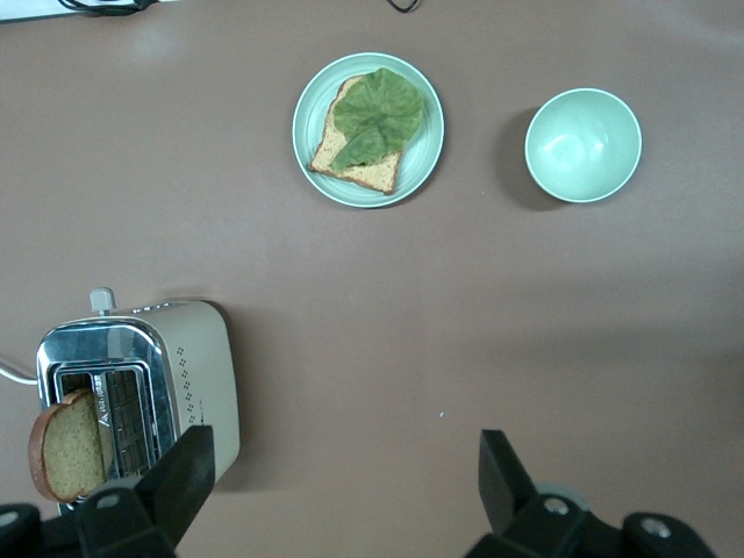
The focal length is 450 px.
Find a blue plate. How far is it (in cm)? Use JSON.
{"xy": [422, 151], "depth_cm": 59.9}
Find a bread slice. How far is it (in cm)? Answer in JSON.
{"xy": [65, 459], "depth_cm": 46.3}
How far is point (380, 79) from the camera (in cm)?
57.9
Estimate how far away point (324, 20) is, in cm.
60.7
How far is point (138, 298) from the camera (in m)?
0.655
